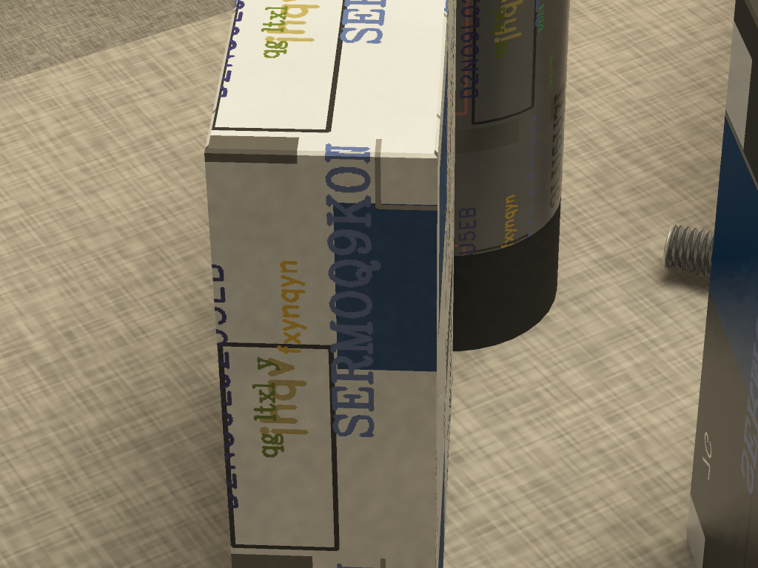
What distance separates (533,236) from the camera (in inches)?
30.98

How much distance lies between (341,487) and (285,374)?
1.55 inches

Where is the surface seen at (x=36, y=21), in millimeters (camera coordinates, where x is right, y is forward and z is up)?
(-329, 2300, 253)

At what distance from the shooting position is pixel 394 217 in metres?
0.56

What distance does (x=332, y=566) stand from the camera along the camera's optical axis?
24.79 inches

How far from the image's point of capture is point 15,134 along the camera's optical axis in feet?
2.98

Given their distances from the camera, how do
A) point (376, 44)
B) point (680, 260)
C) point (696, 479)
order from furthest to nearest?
point (680, 260)
point (696, 479)
point (376, 44)

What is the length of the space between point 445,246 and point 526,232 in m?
0.14

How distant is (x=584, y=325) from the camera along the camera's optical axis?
81.2cm

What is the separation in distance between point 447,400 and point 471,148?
3.36 inches

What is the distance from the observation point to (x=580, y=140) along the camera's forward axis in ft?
2.96

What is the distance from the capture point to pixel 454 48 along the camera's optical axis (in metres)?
0.70

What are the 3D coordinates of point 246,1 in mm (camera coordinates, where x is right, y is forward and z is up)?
(-33, 604, 71)

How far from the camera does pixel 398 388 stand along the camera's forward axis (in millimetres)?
591

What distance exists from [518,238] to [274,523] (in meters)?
0.19

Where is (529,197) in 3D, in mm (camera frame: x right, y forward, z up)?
(49, 775, 28)

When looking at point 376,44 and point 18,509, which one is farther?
point 18,509

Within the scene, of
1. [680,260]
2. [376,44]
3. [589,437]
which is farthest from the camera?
[680,260]

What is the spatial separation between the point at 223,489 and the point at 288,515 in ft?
0.43

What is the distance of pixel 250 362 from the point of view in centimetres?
58.9

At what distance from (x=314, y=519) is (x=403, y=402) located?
47mm

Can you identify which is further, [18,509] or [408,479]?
[18,509]
